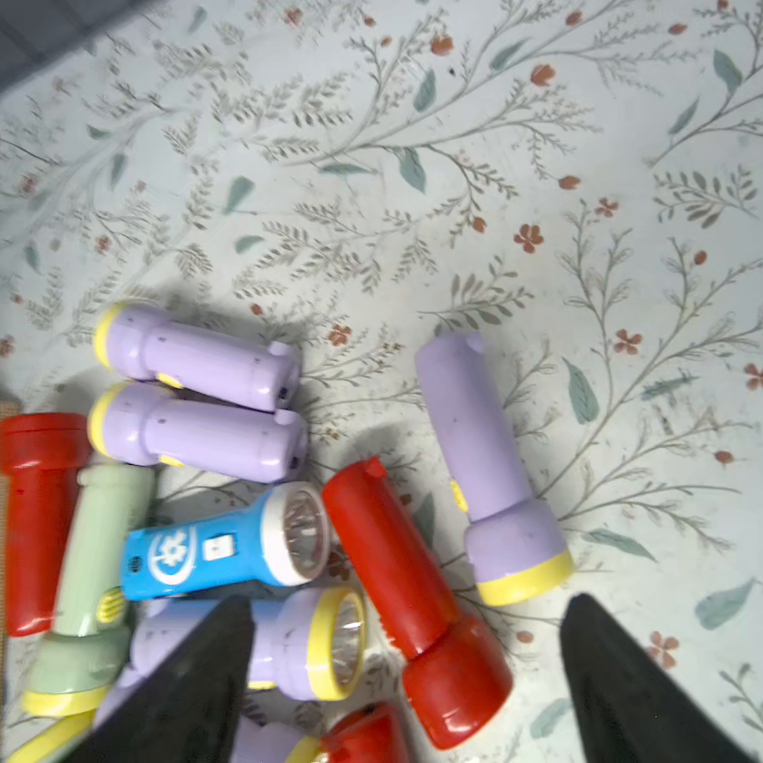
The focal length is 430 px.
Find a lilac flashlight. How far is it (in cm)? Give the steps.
Location: (149, 348)
Edges: (96, 329), (297, 386)
Size in the image = sqrt((297 - 96)^2 + (386 - 329)^2) = 209 px
True size ≈ 12.5 cm
Distance from the camera = focal length * true size / size in the image = 430 * 12.5 / 209 = 25.7 cm
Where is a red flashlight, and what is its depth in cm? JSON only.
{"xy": [454, 676], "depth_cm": 18.7}
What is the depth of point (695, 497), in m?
0.212
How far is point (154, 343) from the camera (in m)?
0.257
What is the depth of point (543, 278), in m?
0.251
